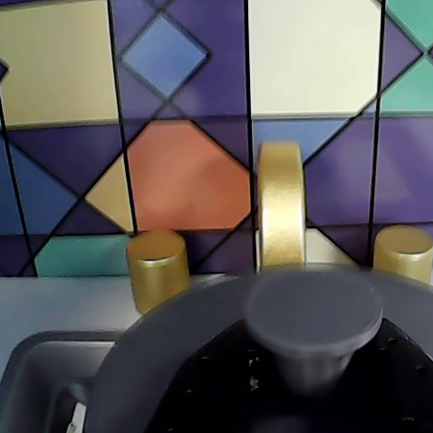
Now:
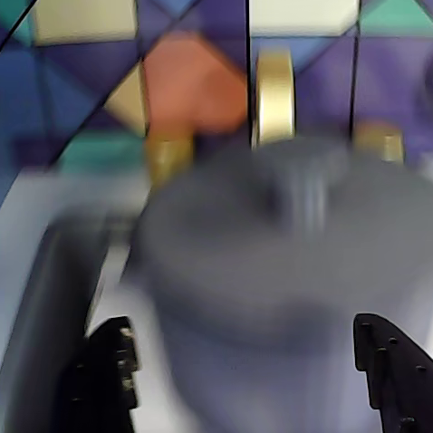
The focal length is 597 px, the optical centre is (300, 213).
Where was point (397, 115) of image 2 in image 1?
[424, 207]
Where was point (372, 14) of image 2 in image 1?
[393, 90]
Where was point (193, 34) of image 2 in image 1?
[187, 116]
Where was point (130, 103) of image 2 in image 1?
[116, 196]
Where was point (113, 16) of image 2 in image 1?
[95, 97]
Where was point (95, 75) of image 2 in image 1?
[75, 164]
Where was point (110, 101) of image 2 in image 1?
[92, 194]
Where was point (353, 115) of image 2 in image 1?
[373, 210]
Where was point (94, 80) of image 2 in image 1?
[74, 169]
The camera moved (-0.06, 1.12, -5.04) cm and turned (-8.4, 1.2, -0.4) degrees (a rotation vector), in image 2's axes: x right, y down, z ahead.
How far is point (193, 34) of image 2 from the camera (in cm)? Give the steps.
Match in image 1: (187, 116)
Lens distortion: small
Corrected for the turn = (187, 116) rotated by (8.4, -1.2, 0.4) degrees = (171, 22)
Disparity in x = 171 - 193 = -22 px
Pixels from centre = 171 - 300 = -129 px
Depth = (focal length × move right - pixels from centre × move ahead) / disparity = (597 × (-0.06) - (-129) × (-5.04)) / (-22) = (-35.82 - 650.16) / (-22) = -685.98 / (-22) = 31.2 cm
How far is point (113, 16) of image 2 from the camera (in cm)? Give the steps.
Match in image 1: (95, 97)
Lens distortion: too large to triangulate
Depth by eye ≈ 30.6 cm
